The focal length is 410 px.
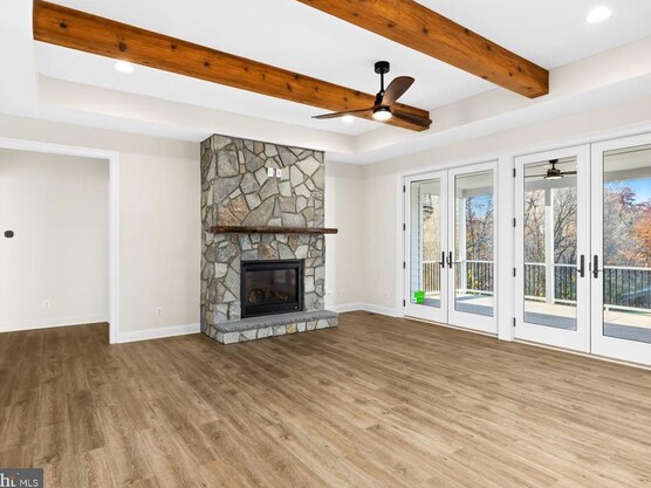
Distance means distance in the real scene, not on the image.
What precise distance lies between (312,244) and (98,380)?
351cm

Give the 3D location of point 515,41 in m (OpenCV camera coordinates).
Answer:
(1.72, -1.83, 3.62)

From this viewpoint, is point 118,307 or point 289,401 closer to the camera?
point 289,401

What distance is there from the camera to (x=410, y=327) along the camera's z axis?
615 cm

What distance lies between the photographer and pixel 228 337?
204 inches

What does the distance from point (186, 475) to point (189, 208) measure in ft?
13.7

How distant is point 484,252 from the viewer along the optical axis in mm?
5716

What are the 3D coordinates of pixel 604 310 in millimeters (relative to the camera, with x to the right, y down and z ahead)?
(3068, 733, 4364)

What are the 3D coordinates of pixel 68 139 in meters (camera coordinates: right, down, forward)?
(-3.14, -1.27, 5.07)

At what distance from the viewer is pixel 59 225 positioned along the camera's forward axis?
6.34 meters

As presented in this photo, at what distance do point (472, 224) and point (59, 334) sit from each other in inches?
240

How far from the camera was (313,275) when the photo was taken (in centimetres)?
651

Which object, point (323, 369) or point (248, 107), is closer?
point (323, 369)

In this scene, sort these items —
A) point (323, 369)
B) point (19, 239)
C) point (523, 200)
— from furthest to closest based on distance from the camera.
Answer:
point (19, 239) → point (523, 200) → point (323, 369)

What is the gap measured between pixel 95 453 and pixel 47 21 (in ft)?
10.2

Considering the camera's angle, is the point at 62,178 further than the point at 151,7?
Yes

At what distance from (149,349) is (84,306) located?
7.57 feet

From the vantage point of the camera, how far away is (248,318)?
5.82 metres

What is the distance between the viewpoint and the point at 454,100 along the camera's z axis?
16.7 feet

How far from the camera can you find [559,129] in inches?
184

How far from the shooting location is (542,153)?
16.1 feet

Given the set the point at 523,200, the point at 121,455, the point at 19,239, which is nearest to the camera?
the point at 121,455

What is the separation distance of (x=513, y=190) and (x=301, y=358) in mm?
3438
